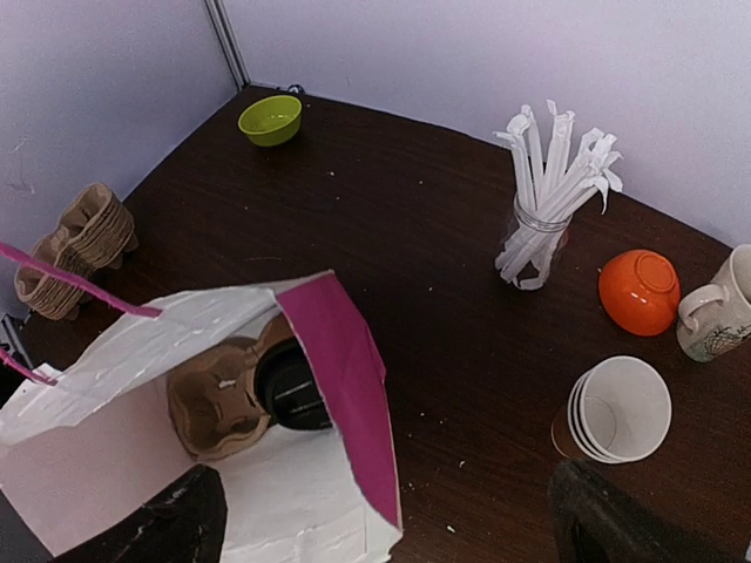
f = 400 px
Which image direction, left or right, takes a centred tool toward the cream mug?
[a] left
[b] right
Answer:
b
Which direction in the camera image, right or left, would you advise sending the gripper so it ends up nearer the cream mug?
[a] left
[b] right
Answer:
b
